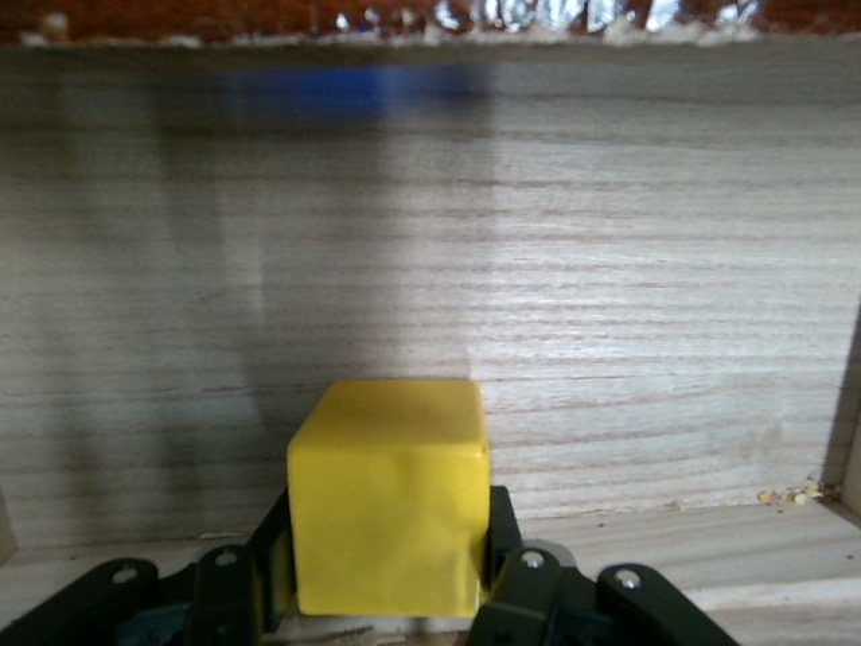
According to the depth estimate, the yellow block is twelve centimetres from the camera.
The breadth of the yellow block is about five centimetres.
